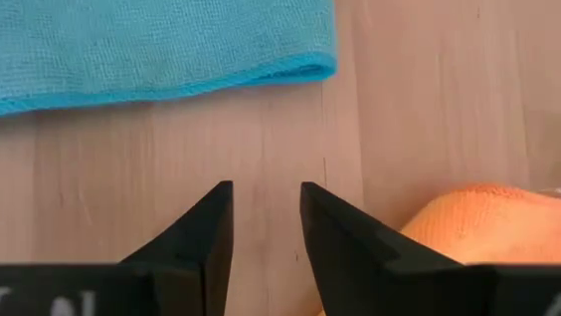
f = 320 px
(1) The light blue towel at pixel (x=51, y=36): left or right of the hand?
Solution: left
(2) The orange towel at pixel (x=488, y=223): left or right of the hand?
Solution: right
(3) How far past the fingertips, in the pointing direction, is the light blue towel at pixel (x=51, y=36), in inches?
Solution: about 1.3 in
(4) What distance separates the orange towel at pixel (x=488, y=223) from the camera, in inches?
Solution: about 5.2 in
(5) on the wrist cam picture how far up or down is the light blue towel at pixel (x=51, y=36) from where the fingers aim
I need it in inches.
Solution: 2.0 in up
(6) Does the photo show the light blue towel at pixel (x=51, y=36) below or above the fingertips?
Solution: above
